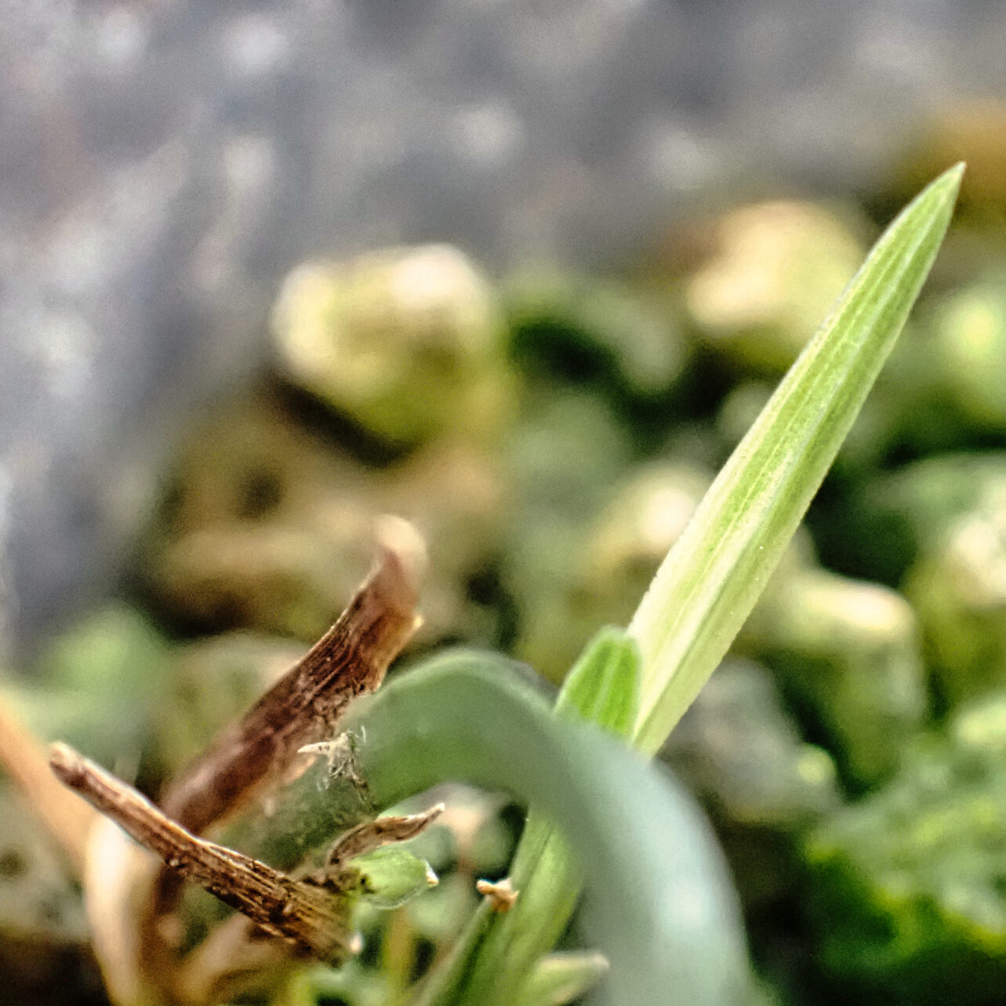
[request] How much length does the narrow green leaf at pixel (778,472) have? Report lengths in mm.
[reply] Maybe 19 mm.
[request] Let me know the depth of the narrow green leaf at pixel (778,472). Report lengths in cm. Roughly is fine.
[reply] Around 4 cm.
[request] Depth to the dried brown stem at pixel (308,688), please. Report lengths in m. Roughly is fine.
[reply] I'd estimate 0.04 m.
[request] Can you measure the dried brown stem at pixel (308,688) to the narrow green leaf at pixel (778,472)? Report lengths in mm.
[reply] Estimated: 14 mm.
